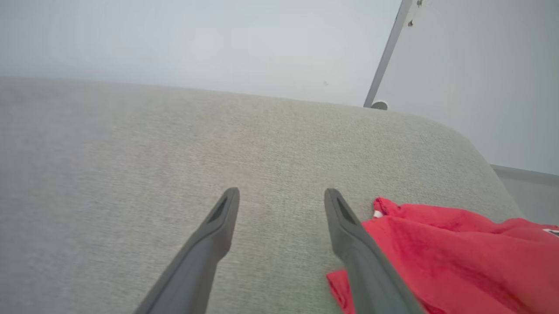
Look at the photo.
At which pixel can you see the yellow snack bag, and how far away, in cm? yellow snack bag not visible
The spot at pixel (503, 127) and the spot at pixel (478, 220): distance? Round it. approx. 55 cm
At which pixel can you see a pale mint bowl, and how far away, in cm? no pale mint bowl in view
